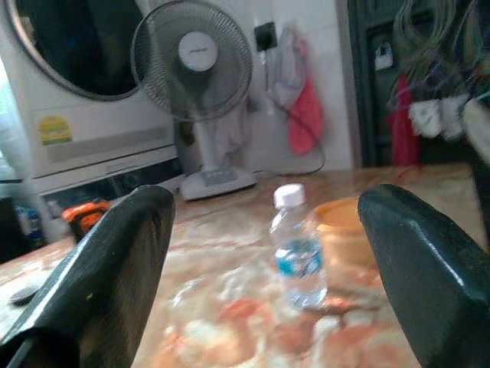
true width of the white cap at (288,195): 3.2 cm
